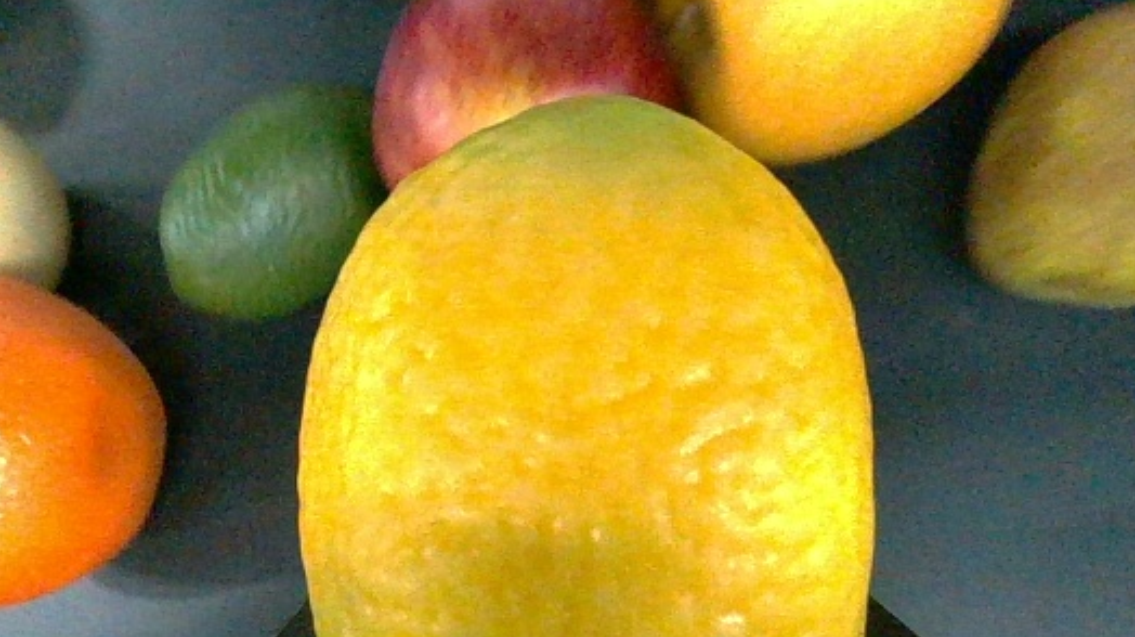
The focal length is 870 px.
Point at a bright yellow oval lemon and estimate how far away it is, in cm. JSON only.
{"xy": [590, 499], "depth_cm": 6.4}
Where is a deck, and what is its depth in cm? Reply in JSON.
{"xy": [1045, 525], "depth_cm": 21.7}
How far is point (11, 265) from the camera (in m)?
0.27
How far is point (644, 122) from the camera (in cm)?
7.7
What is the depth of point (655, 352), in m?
0.07
